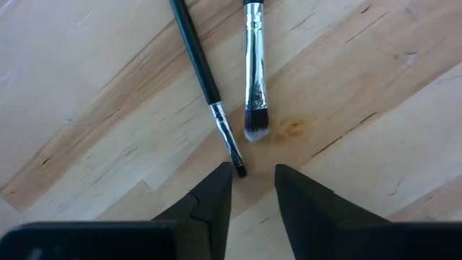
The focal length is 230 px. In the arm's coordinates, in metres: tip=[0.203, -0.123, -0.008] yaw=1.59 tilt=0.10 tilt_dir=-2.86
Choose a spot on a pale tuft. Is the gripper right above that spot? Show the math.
Pale tuft: at (256, 133)
Going straight down, the gripper lands at: (254, 172)
Offset right in the picture: about -0.001 m
Offset up in the picture: about 0.021 m
Picture right, in the arm's axes = (cos(yaw), sin(yaw)) = (cos(1.59), sin(1.59)) = (-0.019, 1.000)
Picture up, in the arm's axes = (-sin(yaw), cos(yaw)) = (-1.000, -0.019)
Move = offset right * picture right + offset up * picture up = -0.001 * (-0.019, 1.000) + 0.021 * (-1.000, -0.019) = (-0.021, -0.001) m
Goal = tip + move = (0.203, -0.123) + (-0.021, -0.001) = (0.182, -0.124) m
Distance to move = sqrt((-0.021)^2 + (-0.001)^2) = 0.021 m
Lined up (within 0.02 m)? 0.021 >= 0.02, so no
